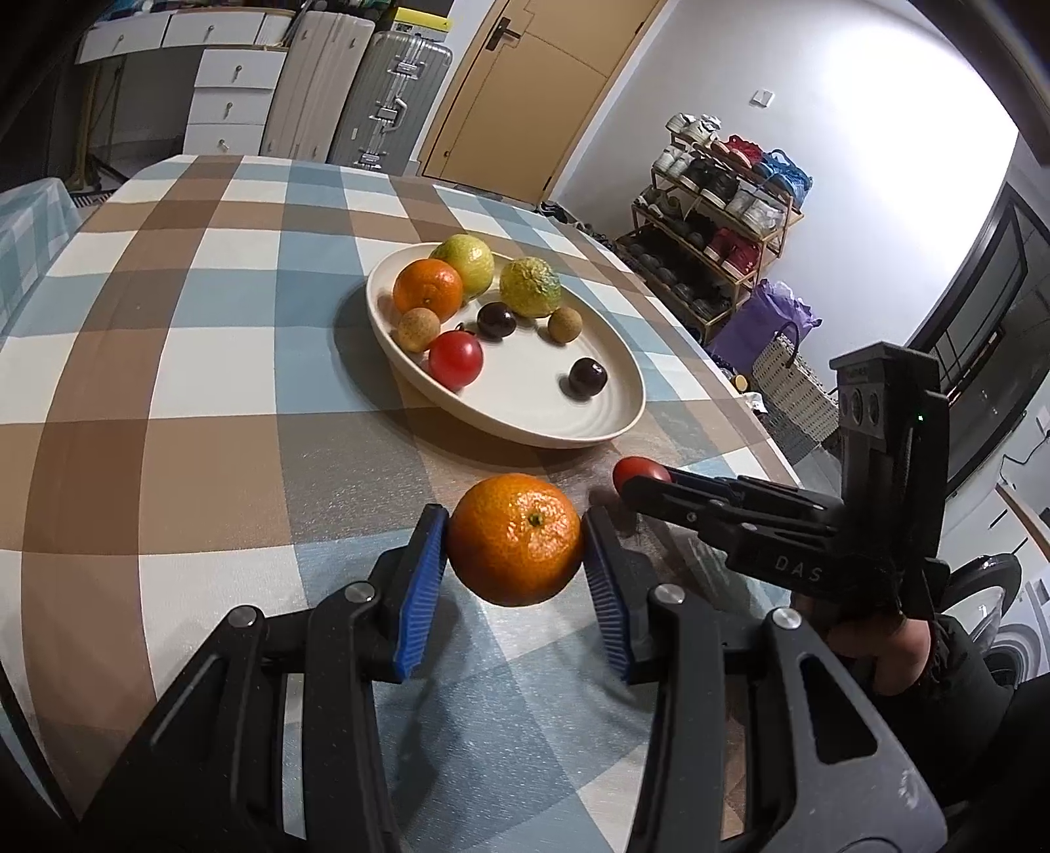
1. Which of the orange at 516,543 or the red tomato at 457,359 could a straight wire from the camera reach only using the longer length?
The red tomato
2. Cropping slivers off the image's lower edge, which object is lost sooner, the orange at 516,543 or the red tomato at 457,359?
The orange
